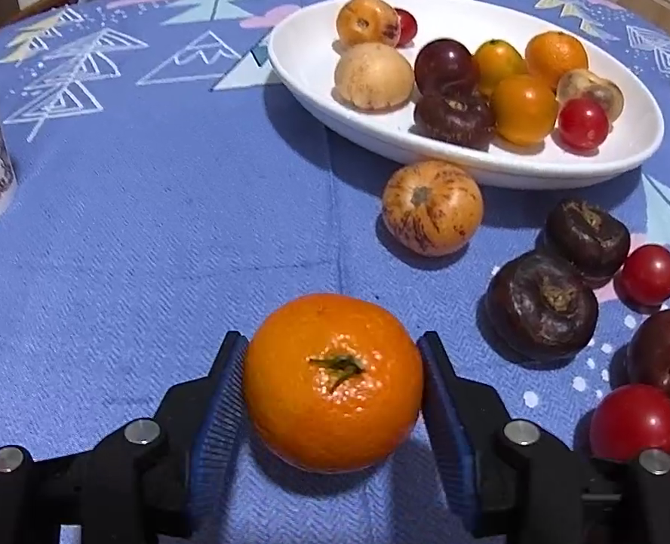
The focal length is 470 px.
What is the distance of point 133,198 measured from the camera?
21.1 centimetres

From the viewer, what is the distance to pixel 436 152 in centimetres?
18.1

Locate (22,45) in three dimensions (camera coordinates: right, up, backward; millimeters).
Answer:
(-323, 224, -354)

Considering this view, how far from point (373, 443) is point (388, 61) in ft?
0.676

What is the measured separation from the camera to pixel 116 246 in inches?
7.49

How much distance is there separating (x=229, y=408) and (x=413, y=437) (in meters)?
0.067

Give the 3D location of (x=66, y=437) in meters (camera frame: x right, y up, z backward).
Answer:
(-0.090, -0.058, -0.132)

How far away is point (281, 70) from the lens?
0.219 m

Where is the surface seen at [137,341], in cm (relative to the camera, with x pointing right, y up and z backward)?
(-7.2, -2.7, -15.9)

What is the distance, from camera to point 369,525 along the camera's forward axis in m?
0.122

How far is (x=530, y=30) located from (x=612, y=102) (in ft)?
0.446

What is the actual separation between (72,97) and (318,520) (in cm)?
31.4

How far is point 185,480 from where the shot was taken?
0.068 m

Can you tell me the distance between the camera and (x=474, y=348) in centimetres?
16.4

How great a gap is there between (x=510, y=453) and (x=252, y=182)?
0.591ft

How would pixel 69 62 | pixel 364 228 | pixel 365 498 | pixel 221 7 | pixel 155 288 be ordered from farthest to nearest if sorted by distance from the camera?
pixel 221 7, pixel 69 62, pixel 364 228, pixel 155 288, pixel 365 498

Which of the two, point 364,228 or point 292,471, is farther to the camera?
point 364,228

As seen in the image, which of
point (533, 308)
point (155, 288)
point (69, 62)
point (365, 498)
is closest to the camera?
point (365, 498)

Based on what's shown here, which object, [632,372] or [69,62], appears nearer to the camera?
[632,372]

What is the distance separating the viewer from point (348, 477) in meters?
0.132

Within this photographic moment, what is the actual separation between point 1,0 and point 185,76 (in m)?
1.115

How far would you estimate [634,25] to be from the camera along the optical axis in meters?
0.447

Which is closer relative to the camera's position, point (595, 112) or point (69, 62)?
point (595, 112)
